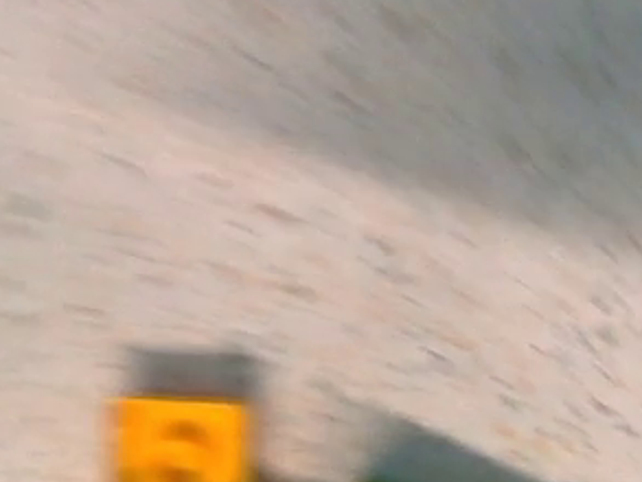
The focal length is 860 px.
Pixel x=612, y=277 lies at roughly twenty centimetres from the camera.
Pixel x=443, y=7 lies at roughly twenty centimetres from the camera.
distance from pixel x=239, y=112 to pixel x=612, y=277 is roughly nine centimetres
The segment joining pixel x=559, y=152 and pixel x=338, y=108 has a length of five centimetres.
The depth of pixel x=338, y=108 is twenty centimetres.
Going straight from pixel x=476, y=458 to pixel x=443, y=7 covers ten centimetres.
